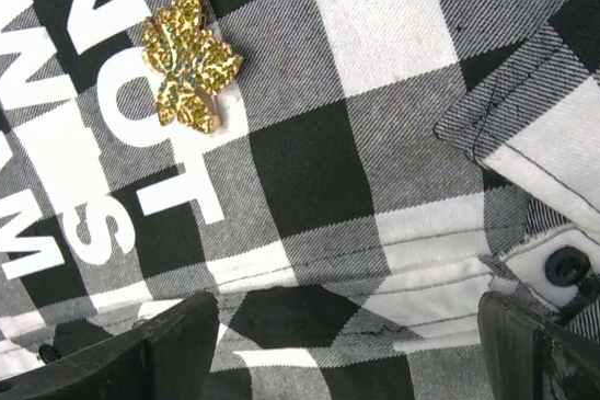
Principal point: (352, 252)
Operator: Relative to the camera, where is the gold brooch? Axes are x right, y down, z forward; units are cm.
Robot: (-5.1, -6.2, 15.5)
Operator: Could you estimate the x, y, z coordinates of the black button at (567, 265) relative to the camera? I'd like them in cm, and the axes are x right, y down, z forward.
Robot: (6.2, 0.4, 13.6)
